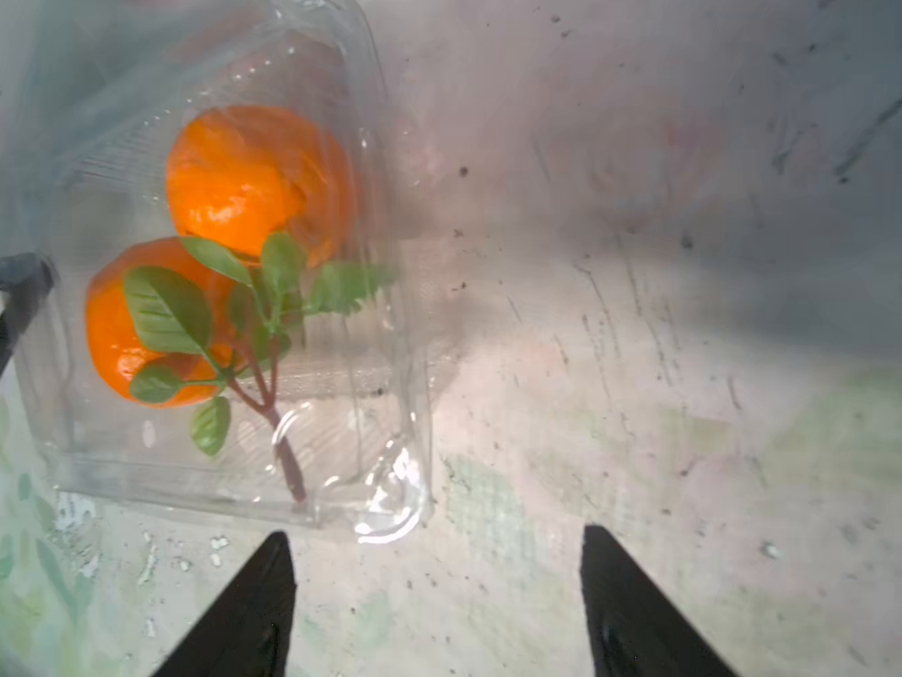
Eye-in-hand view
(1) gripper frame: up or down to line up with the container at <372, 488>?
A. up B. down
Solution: B.
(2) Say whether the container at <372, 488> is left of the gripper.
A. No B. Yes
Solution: B.
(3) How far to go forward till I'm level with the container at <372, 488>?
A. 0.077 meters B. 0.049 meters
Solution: A.
